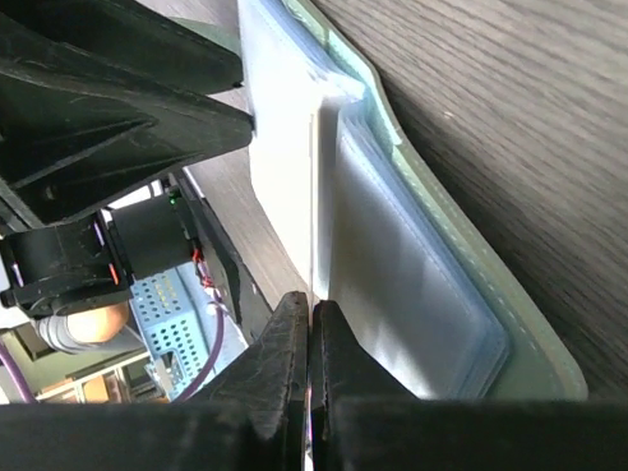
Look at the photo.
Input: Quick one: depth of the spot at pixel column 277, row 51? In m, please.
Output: 0.156 meters.
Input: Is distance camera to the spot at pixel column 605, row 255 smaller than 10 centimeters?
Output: Yes.
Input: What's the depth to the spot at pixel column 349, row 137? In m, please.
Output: 0.124 meters.
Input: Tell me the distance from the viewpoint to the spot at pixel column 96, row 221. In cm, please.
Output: 43.5 centimeters.
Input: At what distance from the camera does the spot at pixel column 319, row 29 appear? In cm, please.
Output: 14.3 centimeters.
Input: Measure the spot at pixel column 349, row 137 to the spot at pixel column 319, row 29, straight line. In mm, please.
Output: 36 millimeters.
